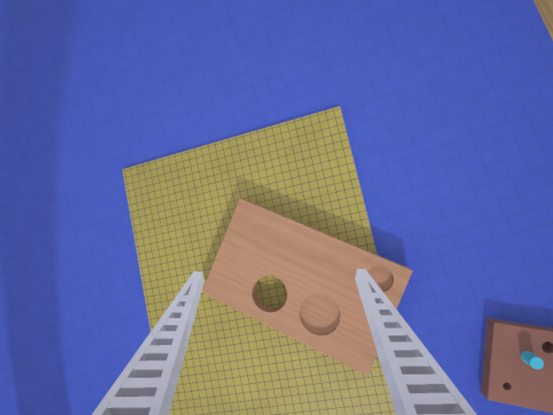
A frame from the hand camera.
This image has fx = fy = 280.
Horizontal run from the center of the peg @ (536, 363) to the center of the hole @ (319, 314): 0.19 m
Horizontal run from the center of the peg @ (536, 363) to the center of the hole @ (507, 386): 0.03 m
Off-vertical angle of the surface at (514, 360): 90°
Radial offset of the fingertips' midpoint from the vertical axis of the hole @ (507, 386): 0.22 m
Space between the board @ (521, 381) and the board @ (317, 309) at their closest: 0.08 m
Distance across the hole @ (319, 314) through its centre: 0.04 m
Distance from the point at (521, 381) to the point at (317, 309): 0.19 m
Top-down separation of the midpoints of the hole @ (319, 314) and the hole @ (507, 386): 0.18 m
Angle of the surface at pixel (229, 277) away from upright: 90°
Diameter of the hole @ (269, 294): 0.04 m
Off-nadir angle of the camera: 11°
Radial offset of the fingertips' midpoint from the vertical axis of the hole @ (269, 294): 0.07 m
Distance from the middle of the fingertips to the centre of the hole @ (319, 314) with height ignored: 0.07 m
